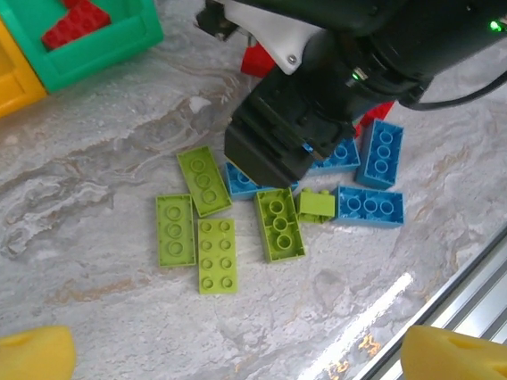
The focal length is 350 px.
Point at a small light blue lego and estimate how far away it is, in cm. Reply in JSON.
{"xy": [377, 171], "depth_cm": 33.3}
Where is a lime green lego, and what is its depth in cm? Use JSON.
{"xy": [201, 171], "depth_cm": 32.8}
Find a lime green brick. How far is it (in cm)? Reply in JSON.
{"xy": [175, 214], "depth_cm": 31.5}
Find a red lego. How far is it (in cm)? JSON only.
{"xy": [86, 18], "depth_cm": 33.8}
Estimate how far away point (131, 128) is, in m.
0.34
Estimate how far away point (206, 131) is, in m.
0.35
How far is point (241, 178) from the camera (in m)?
0.32
